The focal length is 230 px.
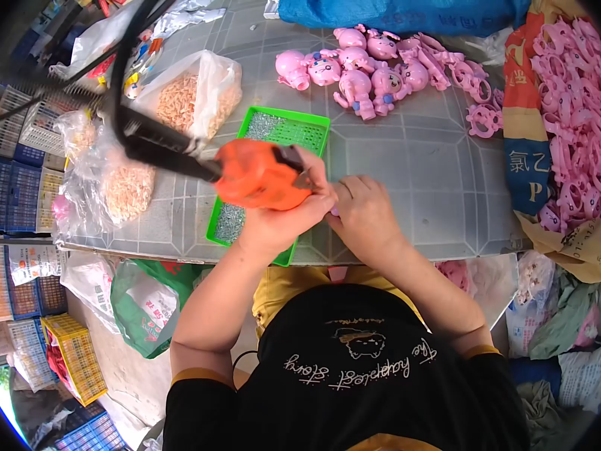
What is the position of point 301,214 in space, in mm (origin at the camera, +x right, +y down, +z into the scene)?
(1, -8, 184)

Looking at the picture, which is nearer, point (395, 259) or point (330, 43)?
point (395, 259)

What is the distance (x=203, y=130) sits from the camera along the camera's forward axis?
0.354 m

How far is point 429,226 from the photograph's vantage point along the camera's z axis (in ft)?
1.137

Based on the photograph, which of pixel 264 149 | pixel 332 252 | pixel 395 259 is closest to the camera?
pixel 264 149

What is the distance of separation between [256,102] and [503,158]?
525 mm

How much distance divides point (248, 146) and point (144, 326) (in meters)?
0.855

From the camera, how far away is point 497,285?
544 mm

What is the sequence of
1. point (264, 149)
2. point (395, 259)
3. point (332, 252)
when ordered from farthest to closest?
point (332, 252) > point (395, 259) > point (264, 149)

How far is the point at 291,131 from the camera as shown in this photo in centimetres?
37.5

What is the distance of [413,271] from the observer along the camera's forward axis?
10.84 inches

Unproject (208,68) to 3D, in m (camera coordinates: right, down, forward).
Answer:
(-0.161, -0.270, 0.306)

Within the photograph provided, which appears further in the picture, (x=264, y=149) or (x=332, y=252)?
(x=332, y=252)

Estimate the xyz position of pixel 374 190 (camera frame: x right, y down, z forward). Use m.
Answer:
(0.097, -0.045, 0.289)

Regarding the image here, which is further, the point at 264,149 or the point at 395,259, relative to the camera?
the point at 395,259

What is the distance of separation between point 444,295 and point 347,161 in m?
0.264

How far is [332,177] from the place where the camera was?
0.371 m

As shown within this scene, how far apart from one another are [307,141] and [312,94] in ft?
0.356

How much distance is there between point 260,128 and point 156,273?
511 mm

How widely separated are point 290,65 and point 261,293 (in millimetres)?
483

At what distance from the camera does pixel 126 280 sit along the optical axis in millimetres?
594

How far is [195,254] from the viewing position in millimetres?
396

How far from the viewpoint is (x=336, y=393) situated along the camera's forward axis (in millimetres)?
179
